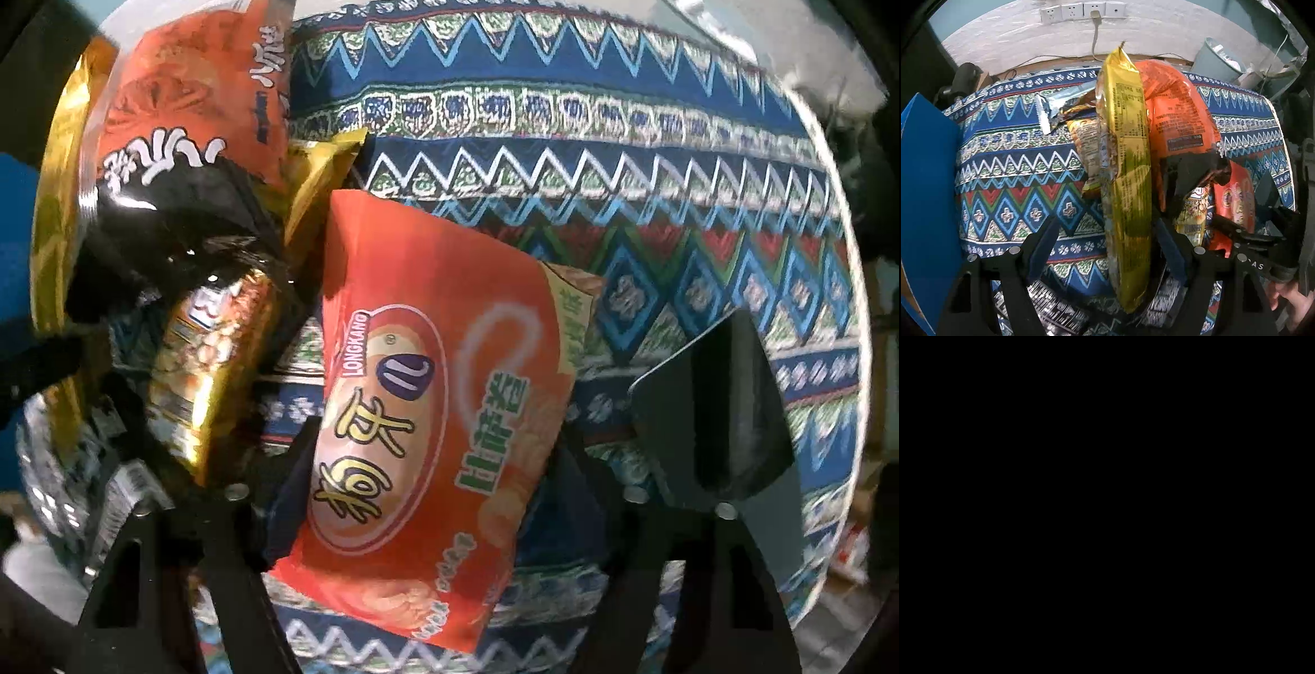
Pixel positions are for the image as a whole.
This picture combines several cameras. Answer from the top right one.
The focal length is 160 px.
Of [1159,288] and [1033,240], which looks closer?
[1033,240]

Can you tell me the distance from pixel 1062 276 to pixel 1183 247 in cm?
13.3

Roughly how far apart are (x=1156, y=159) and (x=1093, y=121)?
75 millimetres

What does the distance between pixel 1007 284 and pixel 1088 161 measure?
111 millimetres

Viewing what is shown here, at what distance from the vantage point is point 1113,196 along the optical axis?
100 mm

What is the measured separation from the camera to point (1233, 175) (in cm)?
16.2

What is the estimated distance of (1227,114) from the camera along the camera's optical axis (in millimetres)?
205

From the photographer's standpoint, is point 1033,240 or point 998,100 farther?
point 998,100

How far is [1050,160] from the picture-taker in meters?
0.167

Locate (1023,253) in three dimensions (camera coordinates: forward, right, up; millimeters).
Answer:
(65, -44, -43)

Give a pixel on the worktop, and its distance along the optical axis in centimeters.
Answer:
(1015, 166), 15.6 centimeters

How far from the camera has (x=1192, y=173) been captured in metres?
0.105

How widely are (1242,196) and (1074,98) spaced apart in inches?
9.21

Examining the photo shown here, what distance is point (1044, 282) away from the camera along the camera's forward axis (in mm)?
119

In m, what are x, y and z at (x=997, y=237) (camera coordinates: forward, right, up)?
(0.130, -0.118, -0.073)

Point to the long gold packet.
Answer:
(1126,181)

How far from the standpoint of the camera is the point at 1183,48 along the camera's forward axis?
60.9 cm

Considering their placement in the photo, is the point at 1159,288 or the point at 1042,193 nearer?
the point at 1159,288

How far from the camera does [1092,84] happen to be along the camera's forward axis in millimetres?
159
